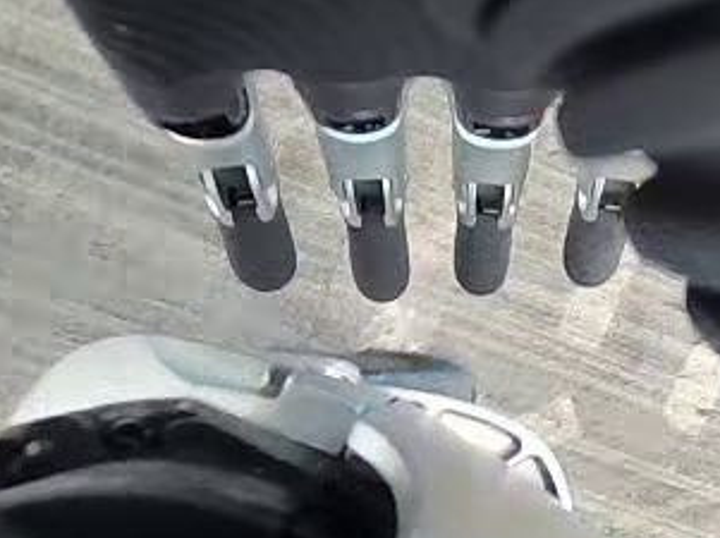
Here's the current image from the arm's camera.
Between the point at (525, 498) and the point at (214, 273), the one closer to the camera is the point at (525, 498).
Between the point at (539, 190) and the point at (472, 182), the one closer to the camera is the point at (472, 182).
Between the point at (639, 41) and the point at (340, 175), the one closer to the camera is the point at (639, 41).
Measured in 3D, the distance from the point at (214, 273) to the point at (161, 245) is 5.0 centimetres.
